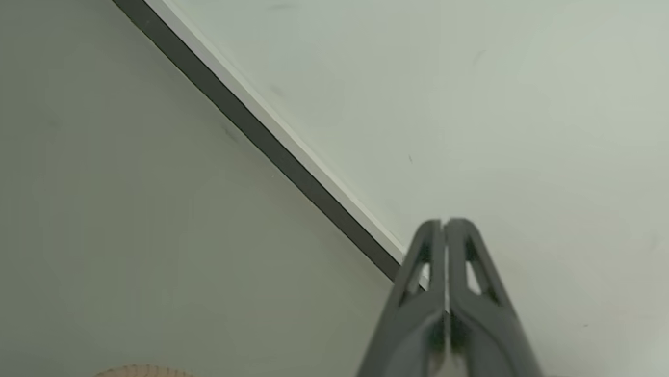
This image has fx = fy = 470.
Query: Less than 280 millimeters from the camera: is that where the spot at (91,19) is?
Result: nope
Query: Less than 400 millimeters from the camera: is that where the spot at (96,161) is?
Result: nope
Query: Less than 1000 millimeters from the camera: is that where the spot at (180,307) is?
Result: yep
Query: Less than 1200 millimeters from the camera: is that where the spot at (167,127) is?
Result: yep
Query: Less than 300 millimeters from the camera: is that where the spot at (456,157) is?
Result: nope
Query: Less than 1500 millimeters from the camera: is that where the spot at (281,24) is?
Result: yep
